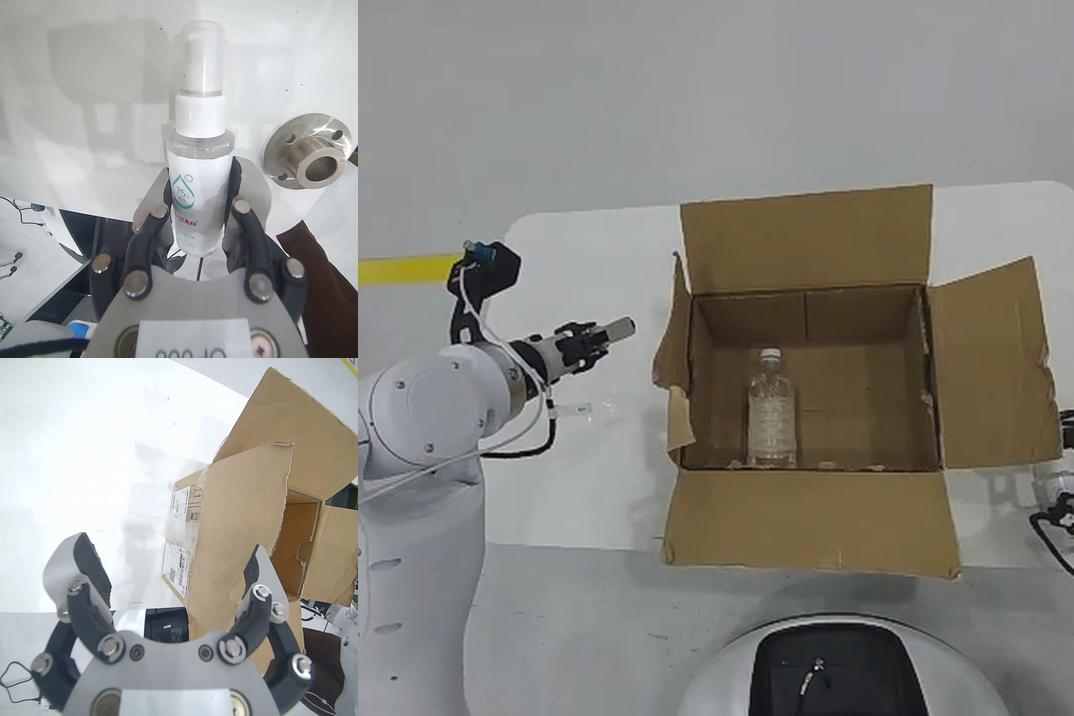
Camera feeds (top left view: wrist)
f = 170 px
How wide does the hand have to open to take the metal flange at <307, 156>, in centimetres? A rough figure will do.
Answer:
6 centimetres
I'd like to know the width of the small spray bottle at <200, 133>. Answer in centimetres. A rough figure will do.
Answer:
4 centimetres
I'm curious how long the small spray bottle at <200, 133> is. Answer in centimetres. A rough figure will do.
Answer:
14 centimetres
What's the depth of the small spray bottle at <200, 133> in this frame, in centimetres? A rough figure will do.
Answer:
9 centimetres
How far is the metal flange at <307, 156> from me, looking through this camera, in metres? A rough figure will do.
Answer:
0.09 metres
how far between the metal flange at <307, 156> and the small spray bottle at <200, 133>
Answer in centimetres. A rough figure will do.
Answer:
6 centimetres
